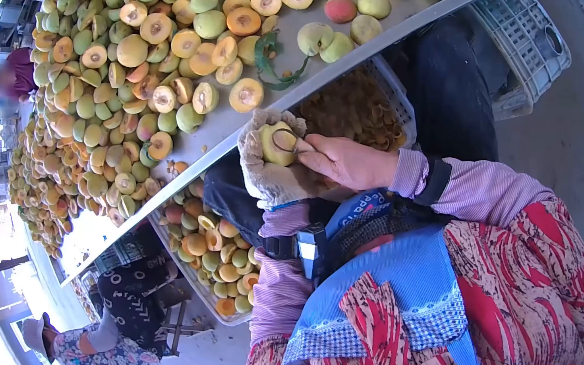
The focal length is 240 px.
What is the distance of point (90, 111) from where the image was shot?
0.410 meters

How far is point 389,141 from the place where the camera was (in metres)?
0.613

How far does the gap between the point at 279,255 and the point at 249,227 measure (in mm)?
106

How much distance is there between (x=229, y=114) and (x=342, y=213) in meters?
0.274

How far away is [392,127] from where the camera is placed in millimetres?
601

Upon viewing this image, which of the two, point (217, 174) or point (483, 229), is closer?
point (483, 229)

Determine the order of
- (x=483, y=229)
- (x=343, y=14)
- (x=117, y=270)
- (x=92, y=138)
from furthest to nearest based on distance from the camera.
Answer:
(x=117, y=270) → (x=92, y=138) → (x=343, y=14) → (x=483, y=229)

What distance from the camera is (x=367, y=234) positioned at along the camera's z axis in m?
0.339

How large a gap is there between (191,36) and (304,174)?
0.343m

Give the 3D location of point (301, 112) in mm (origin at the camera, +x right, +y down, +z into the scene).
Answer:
(28, -192, 657)

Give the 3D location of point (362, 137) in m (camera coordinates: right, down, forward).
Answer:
(0.186, -0.116, 0.613)

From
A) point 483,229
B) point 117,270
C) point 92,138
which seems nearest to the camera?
point 483,229

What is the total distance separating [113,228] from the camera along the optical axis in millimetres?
569

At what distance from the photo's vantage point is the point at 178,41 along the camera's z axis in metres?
0.373

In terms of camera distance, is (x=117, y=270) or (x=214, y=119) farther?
(x=117, y=270)

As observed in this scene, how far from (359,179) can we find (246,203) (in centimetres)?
19.8

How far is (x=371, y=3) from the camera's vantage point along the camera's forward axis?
30.3 centimetres

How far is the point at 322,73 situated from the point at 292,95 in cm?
5.6

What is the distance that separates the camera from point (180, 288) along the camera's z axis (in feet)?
3.521

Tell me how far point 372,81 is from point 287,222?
19.06 inches

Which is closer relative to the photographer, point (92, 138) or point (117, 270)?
point (92, 138)

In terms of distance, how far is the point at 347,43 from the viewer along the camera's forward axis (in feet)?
1.089

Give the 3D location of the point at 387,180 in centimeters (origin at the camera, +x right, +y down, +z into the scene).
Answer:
(10.9, -0.2, 26.4)
